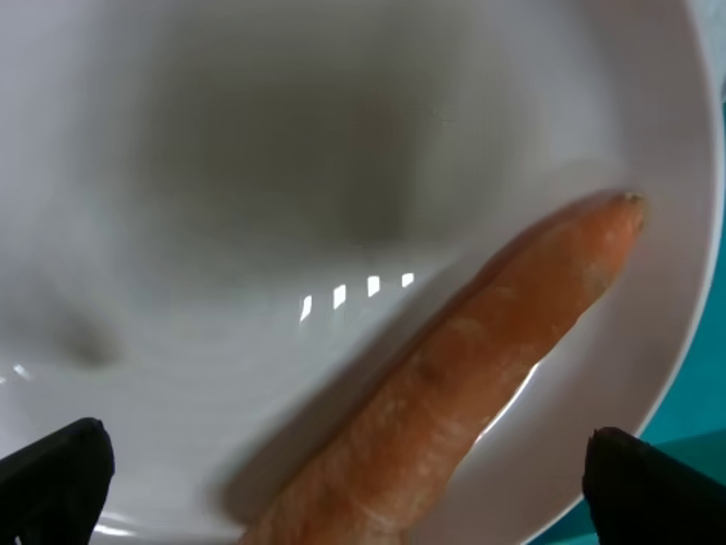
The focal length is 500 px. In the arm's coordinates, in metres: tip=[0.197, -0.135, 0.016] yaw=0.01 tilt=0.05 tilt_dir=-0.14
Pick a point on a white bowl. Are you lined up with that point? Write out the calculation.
White bowl: at (161, 166)
Where the gripper would land: (342, 371)
Offset right in the image ~ -0.034 m
Offset up in the image ~ 0.048 m
Image right, in the arm's axes = (cos(yaw), sin(yaw)) = (cos(0.01), sin(0.01)) = (1.000, 0.010)
Image up, in the arm's axes = (-sin(yaw), cos(yaw)) = (-0.010, 1.000)
Move = offset right * image right + offset up * image up = -0.034 * (1.000, 0.010) + 0.048 * (-0.010, 1.000) = (-0.034, 0.048) m
Target = tip + move = (0.197, -0.135) + (-0.034, 0.048) = (0.163, -0.087) m
Distance to move = sqrt((-0.034)**2 + 0.048**2) = 0.059 m
Lined up (within 0.02 m)? 0.059 >= 0.02, so no
